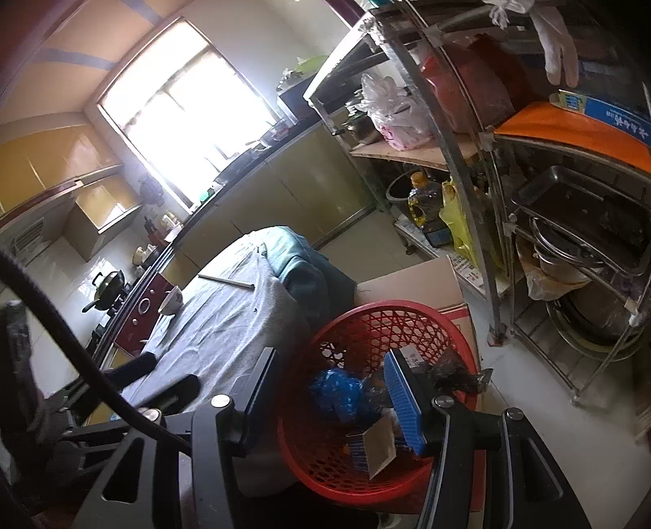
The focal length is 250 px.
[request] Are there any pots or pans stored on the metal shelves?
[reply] Yes, there are pots and pans on the metal shelves.
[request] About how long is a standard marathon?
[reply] About 42.2 kilometres
[request] How far away from the viewer does the small flat box located at (x=377, y=447) sit in cm?
[reply] about 23.4 centimetres
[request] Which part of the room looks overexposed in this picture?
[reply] The window is so bright that it's blown out to white.
[request] Depth reading at the cardboard box located at (x=423, y=280) in cm?
[reply] about 46.2 centimetres
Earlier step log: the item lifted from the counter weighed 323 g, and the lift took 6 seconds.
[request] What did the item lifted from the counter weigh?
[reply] It weighed 323 g.
[request] What's the z-distance of the crumpled blue bag located at (x=335, y=392) from the camera in cm?
[reply] about 27.0 centimetres
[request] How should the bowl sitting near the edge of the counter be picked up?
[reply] Grip it gently by the rim and keep it level, in case it's breakable or has something in it.
